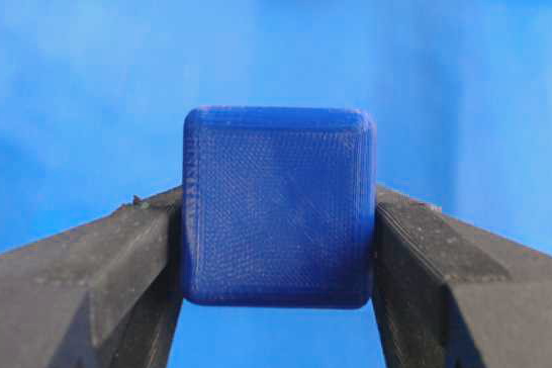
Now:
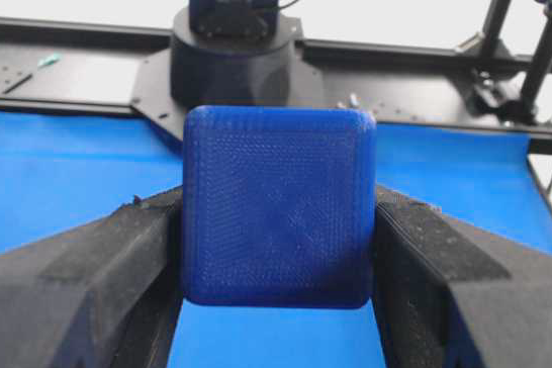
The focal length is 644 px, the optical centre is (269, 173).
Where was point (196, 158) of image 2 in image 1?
moved
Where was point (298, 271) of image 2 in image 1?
moved
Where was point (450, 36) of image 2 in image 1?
out of view
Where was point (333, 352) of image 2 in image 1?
hidden
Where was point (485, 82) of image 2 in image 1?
out of view
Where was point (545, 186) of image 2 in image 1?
out of view
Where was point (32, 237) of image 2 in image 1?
[56, 75]
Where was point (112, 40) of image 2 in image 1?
out of view
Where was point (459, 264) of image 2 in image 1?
on the gripper
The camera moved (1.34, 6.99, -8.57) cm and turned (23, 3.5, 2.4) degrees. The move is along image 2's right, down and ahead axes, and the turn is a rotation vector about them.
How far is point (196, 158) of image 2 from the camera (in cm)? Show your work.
Match in image 1: it moved, so can't triangulate
Depth by eye ~ 13.1 cm
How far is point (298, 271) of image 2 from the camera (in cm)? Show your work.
Match in image 1: it moved, so can't triangulate
Depth by eye ~ 13.1 cm
